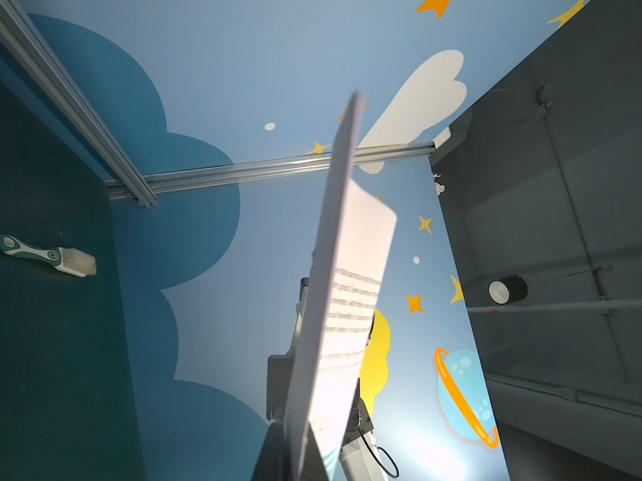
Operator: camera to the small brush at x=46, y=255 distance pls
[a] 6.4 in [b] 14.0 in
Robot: [b]
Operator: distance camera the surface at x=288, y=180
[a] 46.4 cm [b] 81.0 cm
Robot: [b]
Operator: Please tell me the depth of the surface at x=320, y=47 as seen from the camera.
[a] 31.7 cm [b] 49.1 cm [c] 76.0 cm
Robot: [b]
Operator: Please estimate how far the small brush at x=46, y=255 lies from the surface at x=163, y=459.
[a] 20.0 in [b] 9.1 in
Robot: [a]
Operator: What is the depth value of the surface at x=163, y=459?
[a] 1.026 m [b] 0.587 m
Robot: [b]
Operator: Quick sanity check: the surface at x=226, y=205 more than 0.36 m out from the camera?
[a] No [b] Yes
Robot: [b]
